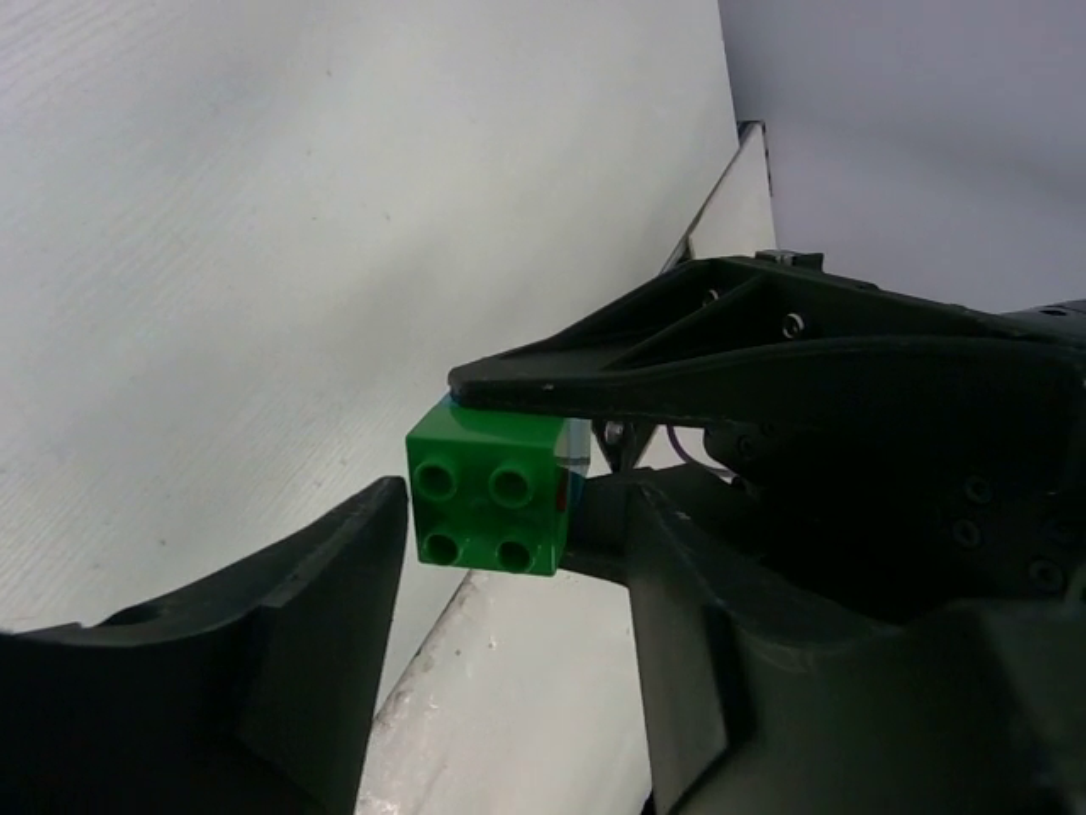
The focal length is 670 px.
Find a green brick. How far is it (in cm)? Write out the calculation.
Pixel: (496, 476)
Endpoints: (476, 568), (503, 412)
Size in pixels = sqrt((503 - 476)^2 + (568 - 412)^2) = 158 px
Physical size ≈ 3.4 cm
Depth = focal length * physical size / size in pixels = 670 * 3.4 / 158 = 14.4 cm
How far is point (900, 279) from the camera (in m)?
0.747
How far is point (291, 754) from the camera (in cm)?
8.2
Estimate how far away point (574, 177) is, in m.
0.450
